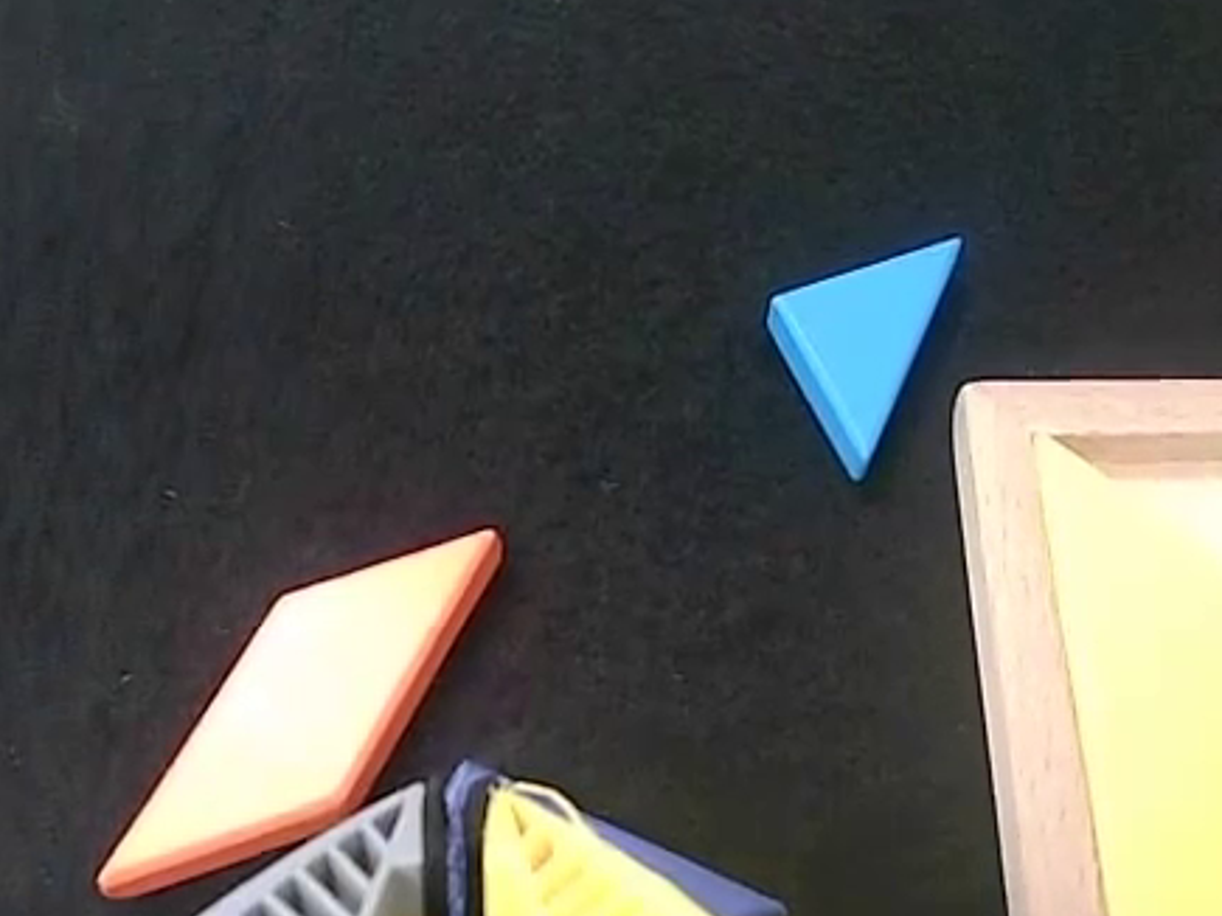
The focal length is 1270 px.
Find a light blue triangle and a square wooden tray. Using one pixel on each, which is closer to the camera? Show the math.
Light blue triangle: pixel (869, 347), depth ≈ 20.4 cm
Square wooden tray: pixel (1004, 768), depth ≈ 17.3 cm
Compare the depths: 17.3 < 20.4
Answer: square wooden tray
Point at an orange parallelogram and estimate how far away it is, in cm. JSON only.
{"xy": [307, 706], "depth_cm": 18.6}
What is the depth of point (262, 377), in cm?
21.9
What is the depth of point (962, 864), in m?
0.17
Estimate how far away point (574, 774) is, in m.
0.18
